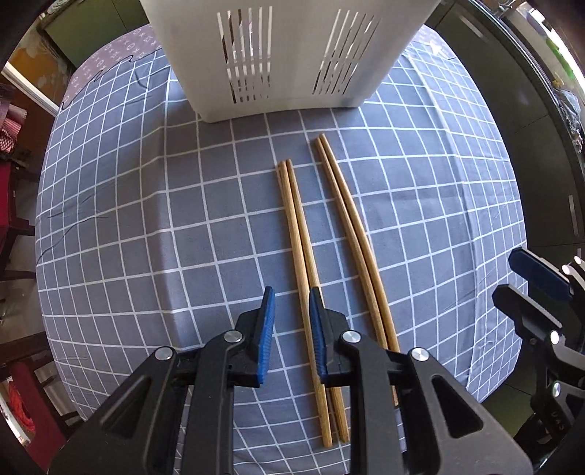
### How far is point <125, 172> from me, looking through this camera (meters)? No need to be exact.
That's 0.14 m.

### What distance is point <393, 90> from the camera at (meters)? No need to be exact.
0.16 m.

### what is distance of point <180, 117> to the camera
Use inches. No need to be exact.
Roughly 6 in.

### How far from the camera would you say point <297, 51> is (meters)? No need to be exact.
Point <297, 51> sits about 0.09 m away.

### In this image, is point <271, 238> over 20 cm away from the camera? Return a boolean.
False

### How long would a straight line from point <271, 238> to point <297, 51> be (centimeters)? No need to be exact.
Approximately 11 cm.

